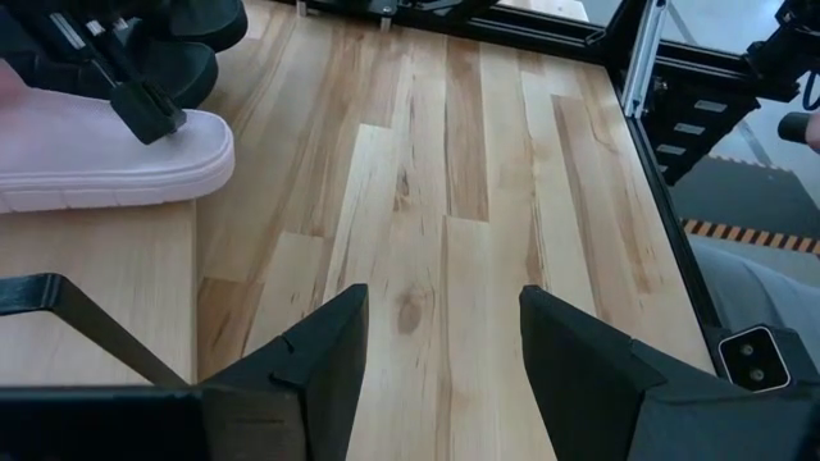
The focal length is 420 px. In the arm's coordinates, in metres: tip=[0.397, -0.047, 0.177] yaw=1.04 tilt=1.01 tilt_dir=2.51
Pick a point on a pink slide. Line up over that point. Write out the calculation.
Pink slide: at (78, 164)
Going straight down, the gripper lands at: (381, 446)
Error right in the picture: about -0.201 m
Error up in the picture: about 0.135 m
Picture right, in the arm's axes = (cos(yaw), sin(yaw)) = (cos(1.04), sin(1.04)) = (0.506, 0.862)
Picture up, in the arm's axes = (-sin(yaw), cos(yaw)) = (-0.862, 0.506)
Move = error right * picture right + error up * picture up = -0.201 * (0.506, 0.862) + 0.135 * (-0.862, 0.506) = (-0.218, -0.105) m
New position = tip + move = (0.397, -0.047) + (-0.218, -0.105) = (0.179, -0.152) m
Distance to move = sqrt((-0.218)^2 + (-0.105)^2) = 0.242 m
Lined up already (within 0.02 m)? 0.242 >= 0.02, so no
